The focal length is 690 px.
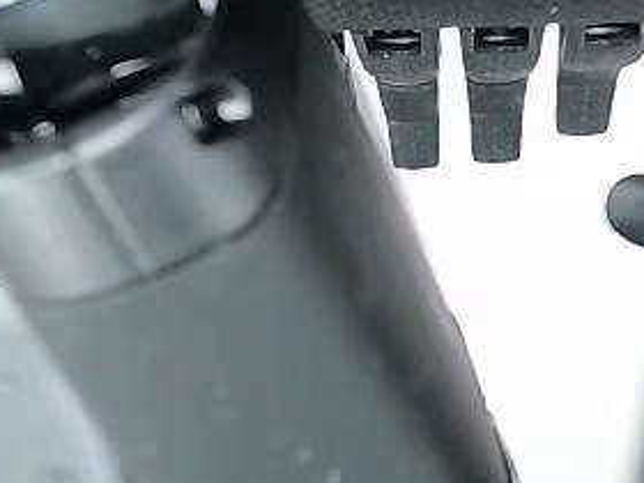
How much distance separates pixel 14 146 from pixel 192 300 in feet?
0.056

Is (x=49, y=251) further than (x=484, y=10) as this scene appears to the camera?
No

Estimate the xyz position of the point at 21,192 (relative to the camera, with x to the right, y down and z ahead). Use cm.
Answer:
(-2.1, -0.4, 5.3)

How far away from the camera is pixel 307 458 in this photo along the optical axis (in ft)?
0.226

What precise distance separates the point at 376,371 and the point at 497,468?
0.103ft

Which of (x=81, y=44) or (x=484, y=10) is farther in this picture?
(x=484, y=10)

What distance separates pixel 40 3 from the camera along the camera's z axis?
56mm

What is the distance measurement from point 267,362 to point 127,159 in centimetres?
2.1

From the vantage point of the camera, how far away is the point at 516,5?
77 mm

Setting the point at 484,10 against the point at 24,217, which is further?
the point at 484,10

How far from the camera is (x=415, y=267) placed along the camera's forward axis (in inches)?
2.87

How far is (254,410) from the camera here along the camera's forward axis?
6.4 centimetres

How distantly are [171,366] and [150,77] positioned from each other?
0.078 ft

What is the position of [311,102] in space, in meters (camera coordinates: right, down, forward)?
(-0.001, -0.012, 0.062)

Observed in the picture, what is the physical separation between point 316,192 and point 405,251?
0.050 feet

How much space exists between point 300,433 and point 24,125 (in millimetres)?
36

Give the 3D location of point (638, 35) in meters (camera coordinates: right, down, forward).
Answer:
(0.043, -0.028, 0.089)

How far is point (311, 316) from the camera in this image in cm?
6.2

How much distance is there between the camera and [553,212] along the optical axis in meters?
0.591

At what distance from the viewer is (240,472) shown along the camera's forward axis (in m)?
0.068

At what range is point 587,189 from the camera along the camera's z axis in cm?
57.8
